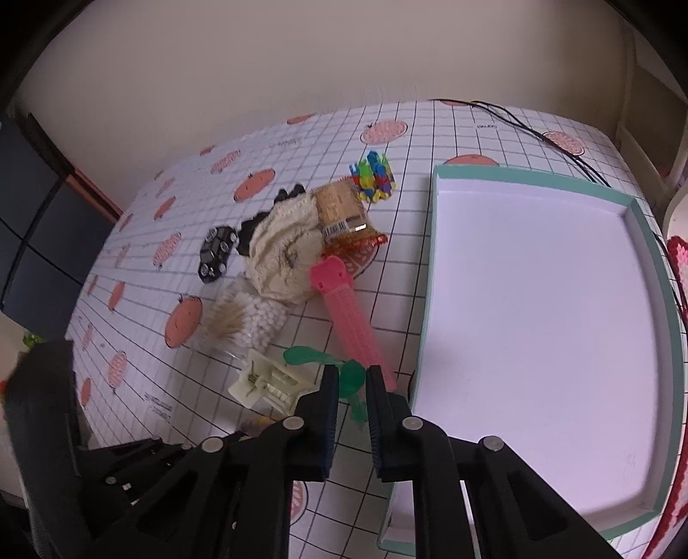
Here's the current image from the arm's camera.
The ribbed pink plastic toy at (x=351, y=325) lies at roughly 17.4 centimetres from the camera.
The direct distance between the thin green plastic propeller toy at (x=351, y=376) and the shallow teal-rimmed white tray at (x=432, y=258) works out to 9.4 centimetres.
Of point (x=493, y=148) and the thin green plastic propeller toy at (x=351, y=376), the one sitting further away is point (x=493, y=148).
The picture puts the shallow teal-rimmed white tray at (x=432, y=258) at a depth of 16.6 centimetres.
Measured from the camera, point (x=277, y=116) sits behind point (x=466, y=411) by 34.2 centimetres.
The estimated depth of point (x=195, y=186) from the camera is 42.7 centimetres.
